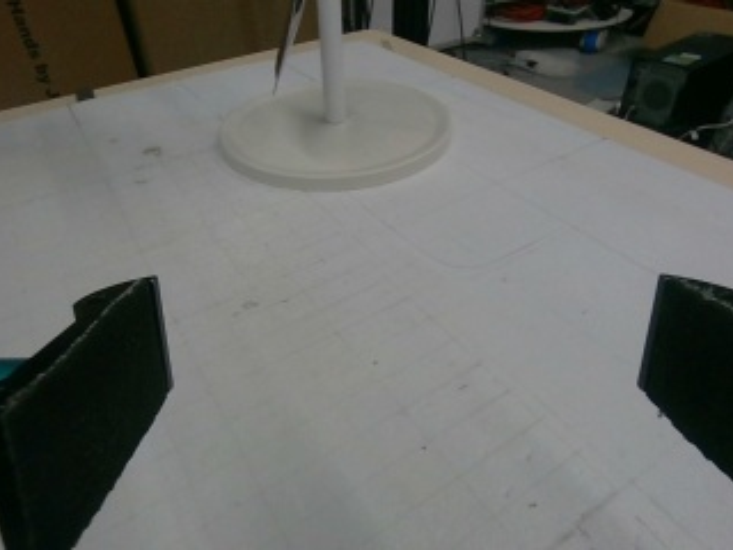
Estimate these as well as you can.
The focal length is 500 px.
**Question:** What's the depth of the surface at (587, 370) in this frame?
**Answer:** 9.6 inches

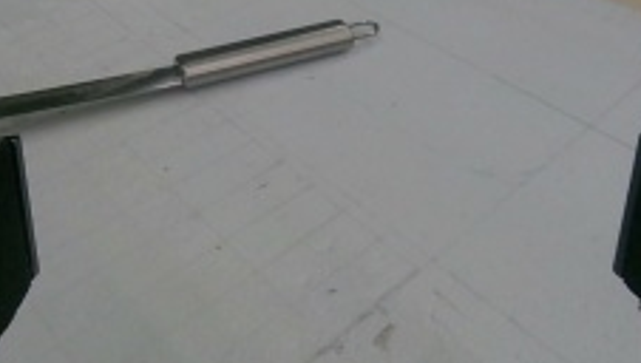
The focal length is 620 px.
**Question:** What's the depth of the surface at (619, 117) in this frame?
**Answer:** 12.5 inches

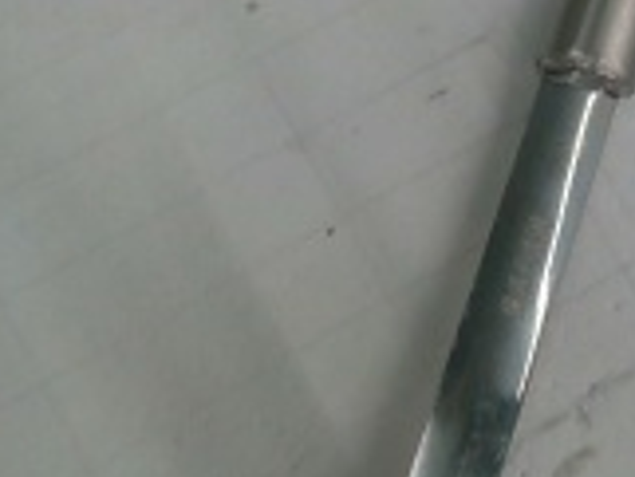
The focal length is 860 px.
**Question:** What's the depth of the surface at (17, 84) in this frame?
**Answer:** 7.0 inches

